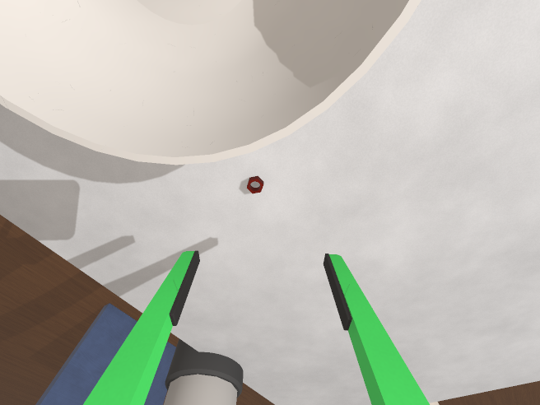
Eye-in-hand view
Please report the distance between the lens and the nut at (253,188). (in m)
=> Estimated at 0.148 m.
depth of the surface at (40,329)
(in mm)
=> The camera is 1221 mm from the surface at (40,329).
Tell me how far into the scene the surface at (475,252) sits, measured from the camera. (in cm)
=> 18.1 cm or so.
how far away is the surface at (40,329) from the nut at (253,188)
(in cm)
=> Approximately 185.6 cm.
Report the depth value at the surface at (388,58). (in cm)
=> Depth: 11.8 cm.
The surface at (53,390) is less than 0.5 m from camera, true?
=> No
